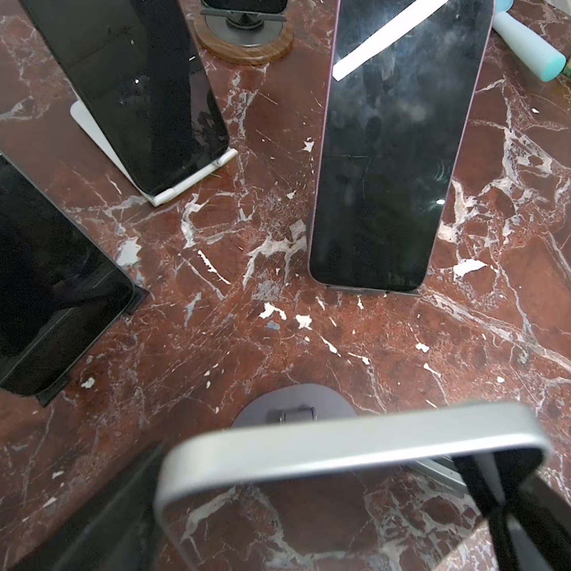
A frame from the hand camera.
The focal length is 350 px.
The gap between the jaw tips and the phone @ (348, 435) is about 0.04 metres.
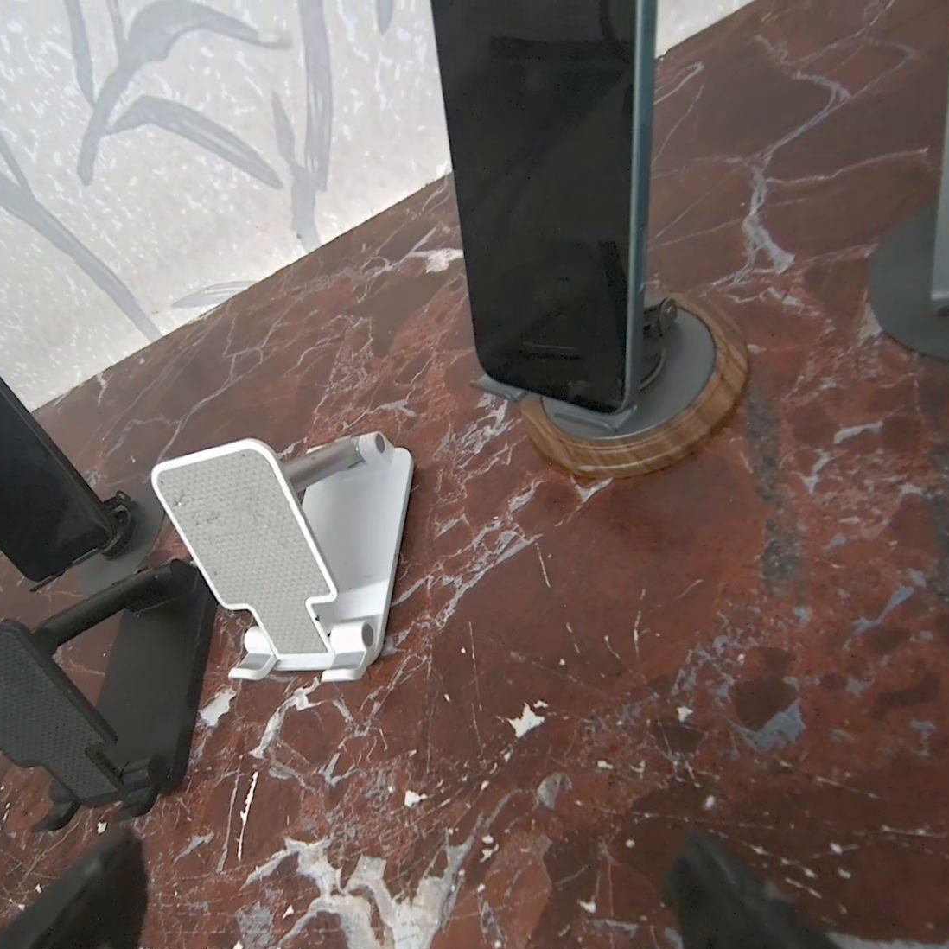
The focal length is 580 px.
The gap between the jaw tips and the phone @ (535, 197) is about 0.18 metres.
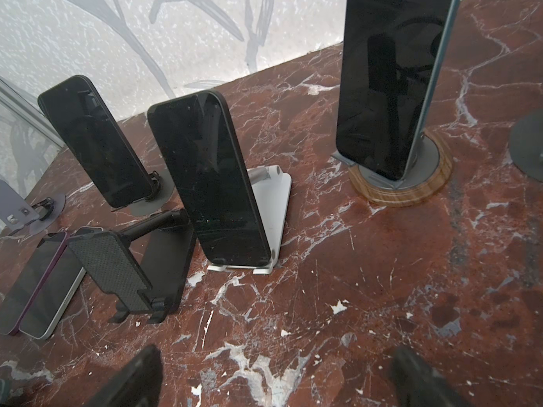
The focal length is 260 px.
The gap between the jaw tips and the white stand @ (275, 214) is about 0.19 metres.
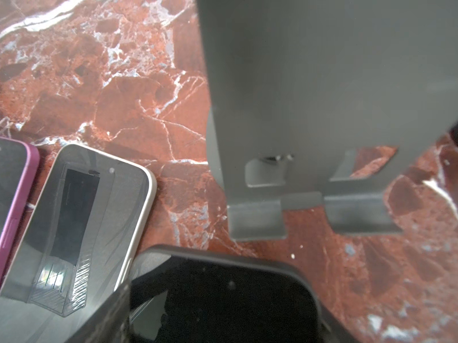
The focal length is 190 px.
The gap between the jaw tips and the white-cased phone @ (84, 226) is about 0.08 metres.
